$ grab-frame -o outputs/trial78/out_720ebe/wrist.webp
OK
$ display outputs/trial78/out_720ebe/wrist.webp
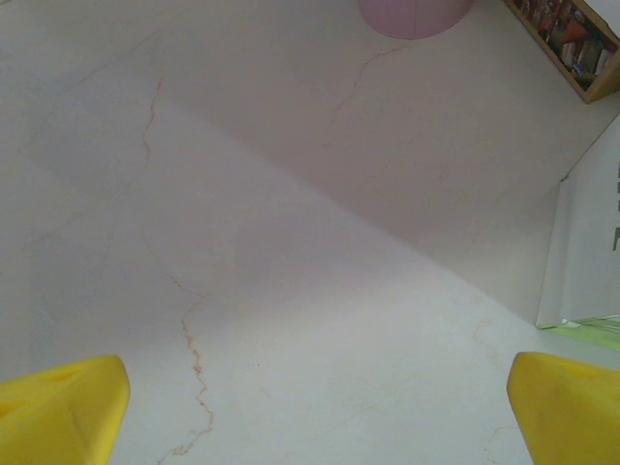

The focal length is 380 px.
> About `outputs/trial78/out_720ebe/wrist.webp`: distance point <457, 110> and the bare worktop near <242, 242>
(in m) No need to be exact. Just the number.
0.20
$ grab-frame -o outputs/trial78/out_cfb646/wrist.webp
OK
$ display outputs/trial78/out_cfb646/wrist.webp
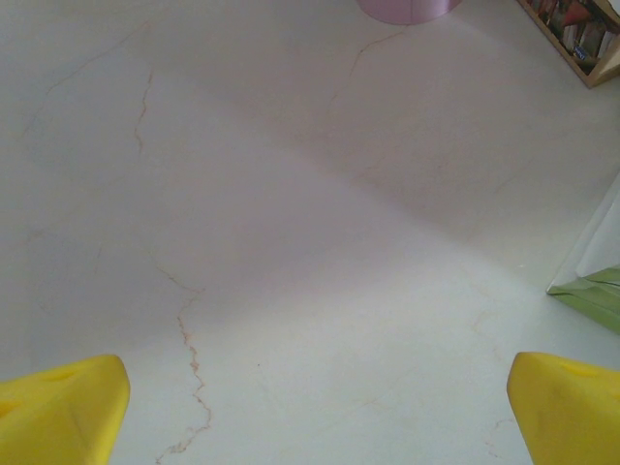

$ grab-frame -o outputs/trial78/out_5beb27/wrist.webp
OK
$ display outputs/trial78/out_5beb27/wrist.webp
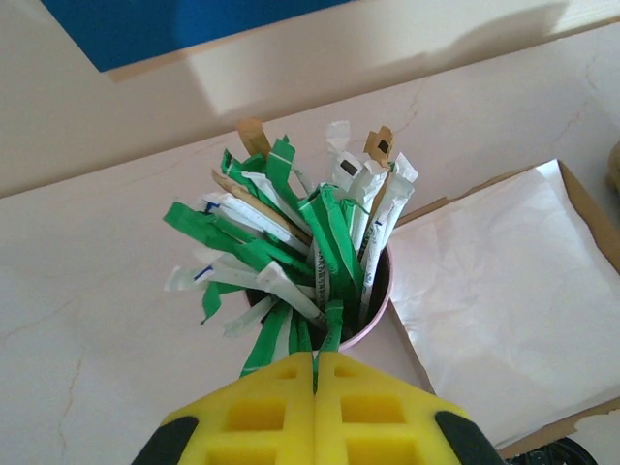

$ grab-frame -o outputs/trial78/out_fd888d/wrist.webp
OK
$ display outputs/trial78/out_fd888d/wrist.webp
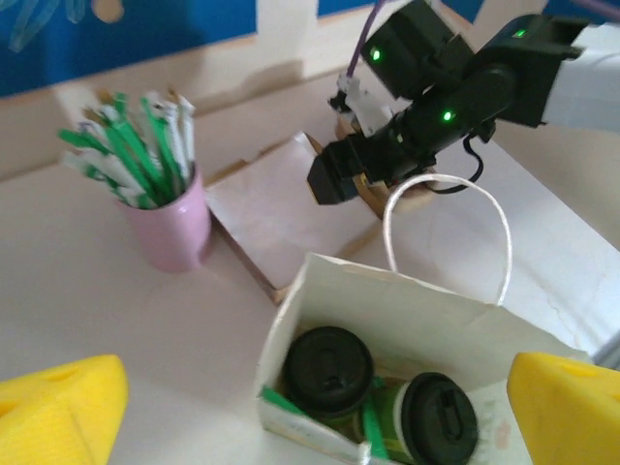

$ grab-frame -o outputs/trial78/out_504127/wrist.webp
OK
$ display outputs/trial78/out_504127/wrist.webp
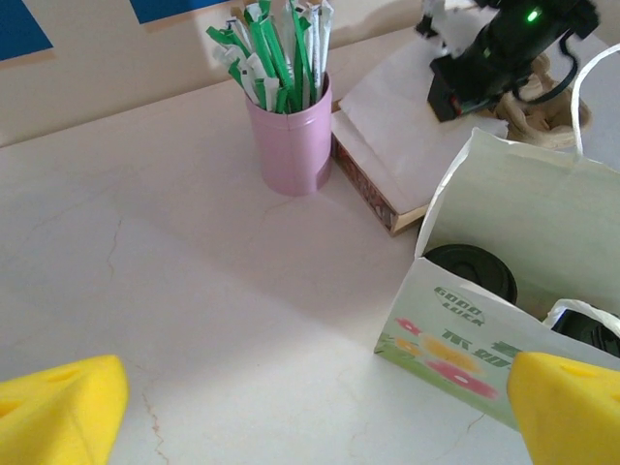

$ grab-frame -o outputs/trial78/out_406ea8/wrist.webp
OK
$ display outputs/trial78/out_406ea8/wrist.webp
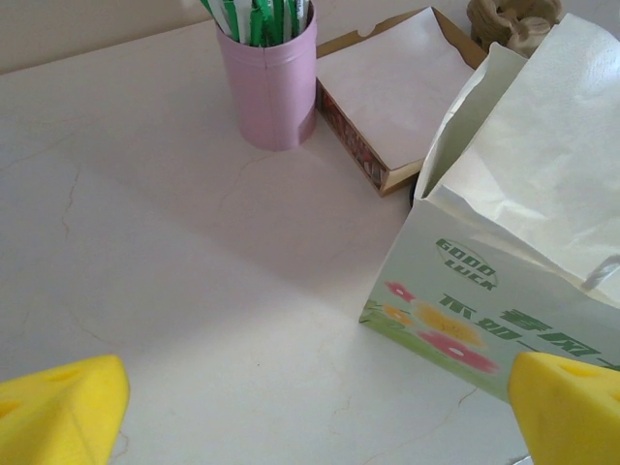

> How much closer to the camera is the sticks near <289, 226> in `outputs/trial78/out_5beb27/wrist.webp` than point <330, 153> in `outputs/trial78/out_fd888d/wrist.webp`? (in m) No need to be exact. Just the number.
0.16
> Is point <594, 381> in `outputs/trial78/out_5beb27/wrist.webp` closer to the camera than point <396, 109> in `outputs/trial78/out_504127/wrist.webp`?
yes
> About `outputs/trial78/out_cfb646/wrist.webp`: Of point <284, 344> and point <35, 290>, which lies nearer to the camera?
point <284, 344>
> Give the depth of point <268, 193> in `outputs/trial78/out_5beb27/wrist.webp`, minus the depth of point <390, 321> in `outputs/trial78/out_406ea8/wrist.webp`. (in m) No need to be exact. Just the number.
-0.12
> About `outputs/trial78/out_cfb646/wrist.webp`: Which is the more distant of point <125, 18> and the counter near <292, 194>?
point <125, 18>
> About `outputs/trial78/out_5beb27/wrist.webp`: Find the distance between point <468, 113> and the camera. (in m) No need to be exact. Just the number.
0.46
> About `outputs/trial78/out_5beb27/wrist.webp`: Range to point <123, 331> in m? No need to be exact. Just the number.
0.40
